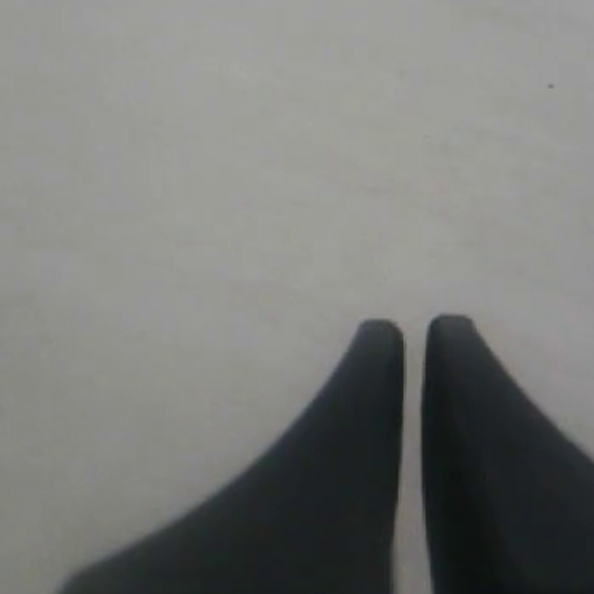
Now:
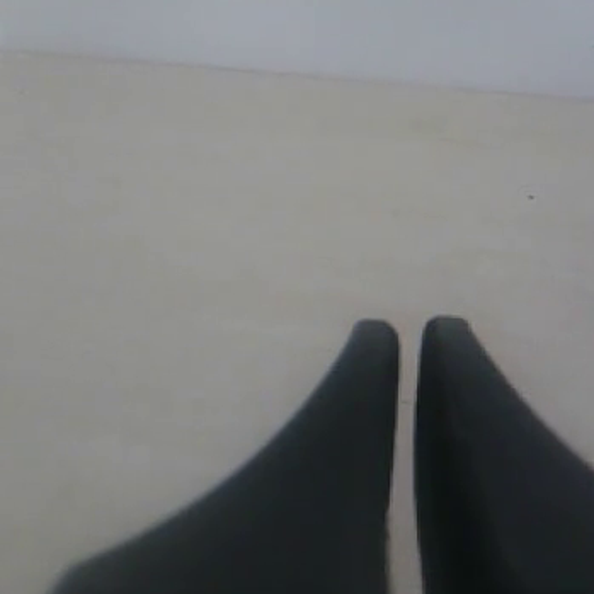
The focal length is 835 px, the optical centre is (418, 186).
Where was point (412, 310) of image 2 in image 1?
[400, 179]
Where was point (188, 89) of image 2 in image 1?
out of view
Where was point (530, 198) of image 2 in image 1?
[543, 86]
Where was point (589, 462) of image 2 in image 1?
[555, 375]
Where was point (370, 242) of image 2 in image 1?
[368, 97]
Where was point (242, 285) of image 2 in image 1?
[224, 113]
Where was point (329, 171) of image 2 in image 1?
[337, 9]
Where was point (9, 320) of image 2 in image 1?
out of view
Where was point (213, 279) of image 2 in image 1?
[194, 100]
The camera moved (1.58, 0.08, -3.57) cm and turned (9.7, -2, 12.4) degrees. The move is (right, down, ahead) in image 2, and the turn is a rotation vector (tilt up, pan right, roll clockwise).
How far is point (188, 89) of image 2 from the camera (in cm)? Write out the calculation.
In image 1: out of view, so can't triangulate
Estimated depth ≈ 68.9 cm
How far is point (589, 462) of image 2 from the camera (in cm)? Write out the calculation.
In image 1: (555, 375)
Lens distortion: small
Without the rotation = (555, 375) rotated by (-9.7, 2, -12.4) degrees = (648, 492)
Disparity in x = 648 - 589 = 59 px
Pixels from centre = 648 - 418 = 230 px
Depth = (focal length * move right - pixels from centre * move ahead) / disparity = (835 * 1.58 - 230 * (-3.57)) / 59 = (1319.3 - (-821.1)) / 59 = 2140.4 / 59 = 36.3 cm
